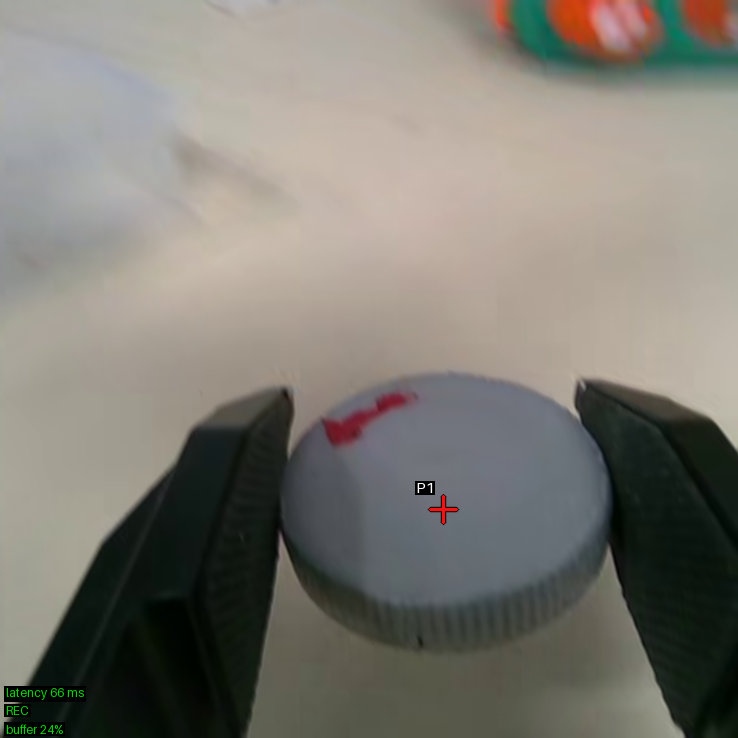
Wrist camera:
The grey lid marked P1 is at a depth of 0.08 m.
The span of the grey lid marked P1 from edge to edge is 0.04 m.
